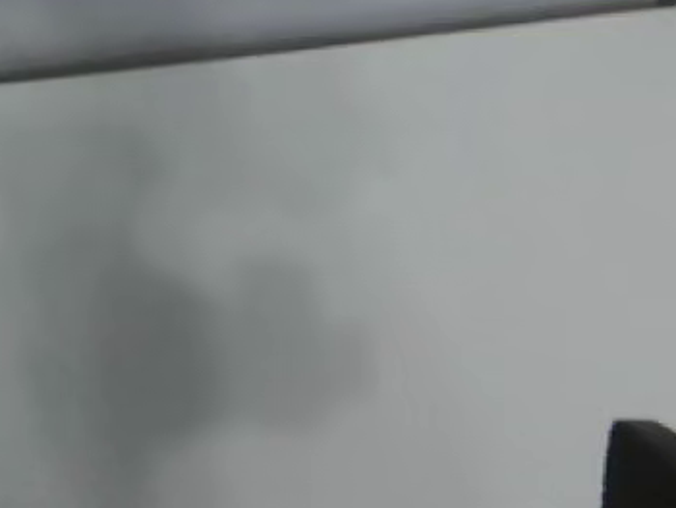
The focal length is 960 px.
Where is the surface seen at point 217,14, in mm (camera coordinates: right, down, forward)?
(-65, -129, 515)

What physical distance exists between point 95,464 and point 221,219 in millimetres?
124

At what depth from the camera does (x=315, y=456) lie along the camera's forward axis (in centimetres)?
39.4

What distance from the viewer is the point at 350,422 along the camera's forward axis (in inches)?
15.71

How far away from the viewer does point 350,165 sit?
1.495 feet

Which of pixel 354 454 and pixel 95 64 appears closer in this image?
pixel 354 454

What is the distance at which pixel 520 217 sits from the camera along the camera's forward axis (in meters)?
0.436

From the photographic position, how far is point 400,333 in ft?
1.365

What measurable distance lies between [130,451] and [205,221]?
0.110 meters

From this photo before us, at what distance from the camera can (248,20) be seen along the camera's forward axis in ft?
1.716

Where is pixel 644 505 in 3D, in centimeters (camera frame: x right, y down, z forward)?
(3.3, 2.8, 11.1)

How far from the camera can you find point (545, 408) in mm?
390

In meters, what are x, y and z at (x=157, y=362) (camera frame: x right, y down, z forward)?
(-0.080, 0.048, 0.425)

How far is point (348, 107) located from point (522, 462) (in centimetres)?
18.8

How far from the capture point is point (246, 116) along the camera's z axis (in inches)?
18.53

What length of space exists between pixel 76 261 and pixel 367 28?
21.2 centimetres

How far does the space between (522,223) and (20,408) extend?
0.239m

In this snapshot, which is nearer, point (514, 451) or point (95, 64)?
point (514, 451)

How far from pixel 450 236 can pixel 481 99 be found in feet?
0.251

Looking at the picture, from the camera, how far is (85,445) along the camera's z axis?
41.5 cm
